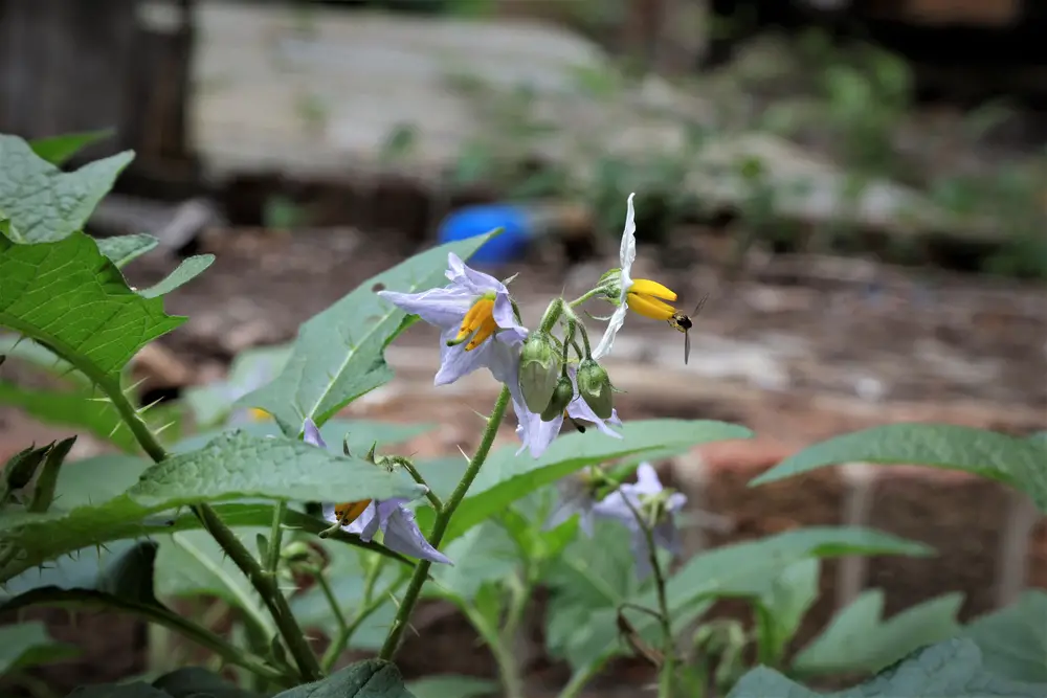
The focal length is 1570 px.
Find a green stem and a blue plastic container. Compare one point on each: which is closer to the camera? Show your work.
Green stem: at (226, 542), depth ≈ 33.9 cm
Blue plastic container: at (487, 224), depth ≈ 115.3 cm
Depths: 33.9 < 115.3
Answer: green stem
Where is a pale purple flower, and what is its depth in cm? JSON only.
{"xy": [468, 320], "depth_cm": 32.8}
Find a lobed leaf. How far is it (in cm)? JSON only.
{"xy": [569, 460], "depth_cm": 36.5}
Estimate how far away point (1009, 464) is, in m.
0.371
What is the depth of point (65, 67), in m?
1.138
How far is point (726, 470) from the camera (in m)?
0.579
